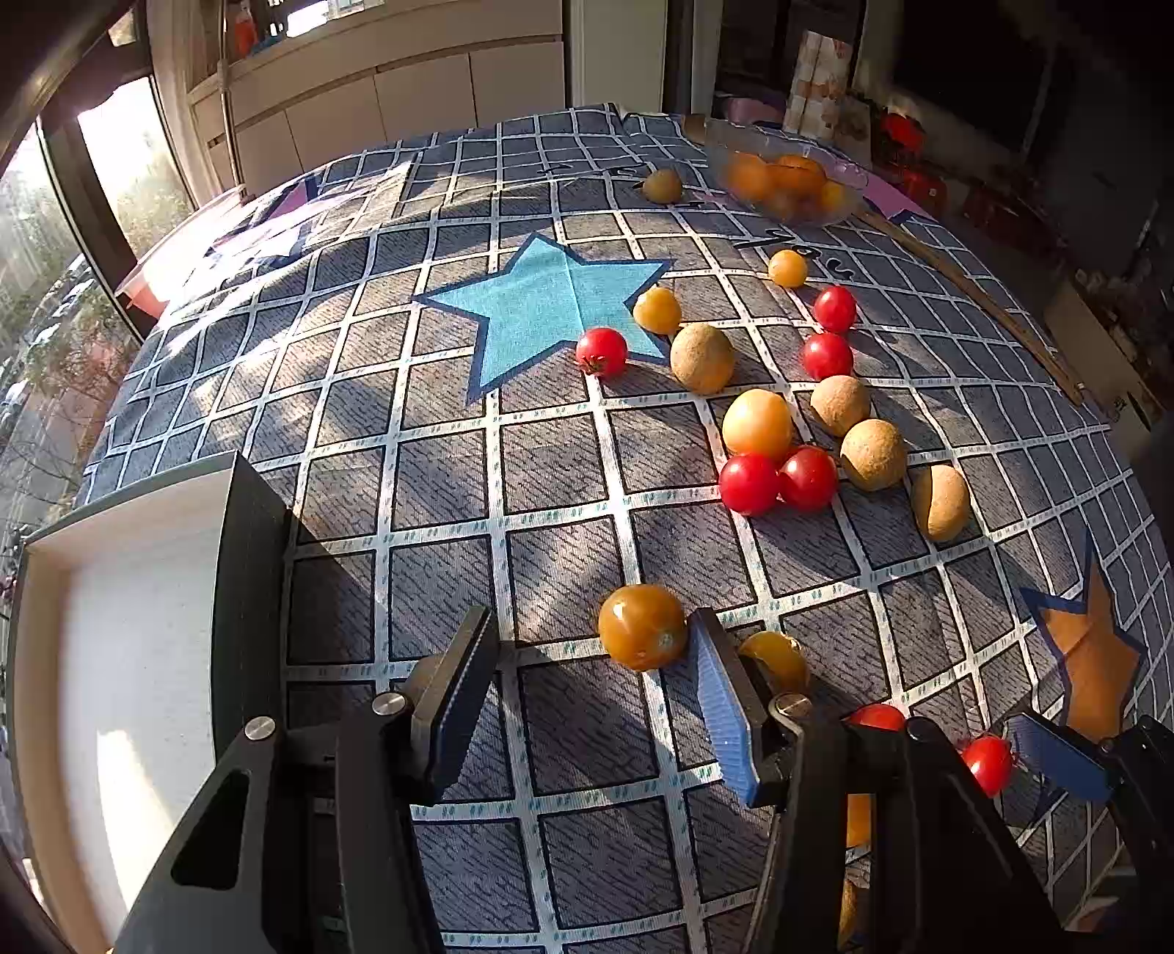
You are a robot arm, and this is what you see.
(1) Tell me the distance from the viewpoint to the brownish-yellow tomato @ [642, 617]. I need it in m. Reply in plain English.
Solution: Roughly 0.109 m from the viewpoint.
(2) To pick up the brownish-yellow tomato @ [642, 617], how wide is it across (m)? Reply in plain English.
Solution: My estimate is 0.022 m.
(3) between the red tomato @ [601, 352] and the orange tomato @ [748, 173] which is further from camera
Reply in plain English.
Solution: the orange tomato
